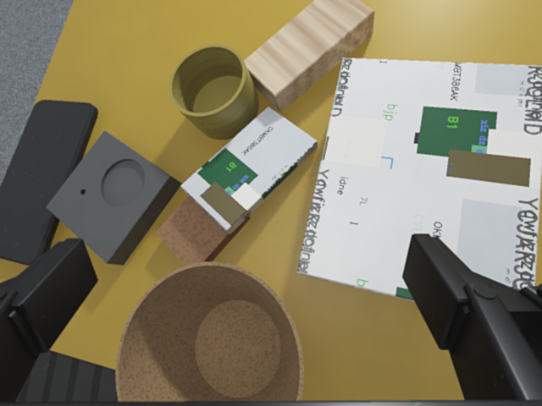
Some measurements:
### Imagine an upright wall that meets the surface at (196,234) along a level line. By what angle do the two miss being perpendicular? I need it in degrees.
0

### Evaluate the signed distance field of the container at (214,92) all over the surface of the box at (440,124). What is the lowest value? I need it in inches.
2.3

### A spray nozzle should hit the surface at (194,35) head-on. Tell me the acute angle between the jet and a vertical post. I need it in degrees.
0

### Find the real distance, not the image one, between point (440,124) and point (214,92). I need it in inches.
6.4

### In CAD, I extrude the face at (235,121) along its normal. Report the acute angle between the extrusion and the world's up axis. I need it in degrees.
88

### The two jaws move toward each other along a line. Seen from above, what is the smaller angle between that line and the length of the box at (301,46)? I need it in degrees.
38

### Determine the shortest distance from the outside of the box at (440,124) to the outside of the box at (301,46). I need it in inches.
0.7

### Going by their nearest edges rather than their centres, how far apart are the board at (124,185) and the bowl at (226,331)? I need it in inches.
2.5

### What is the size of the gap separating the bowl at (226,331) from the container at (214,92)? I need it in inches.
3.9

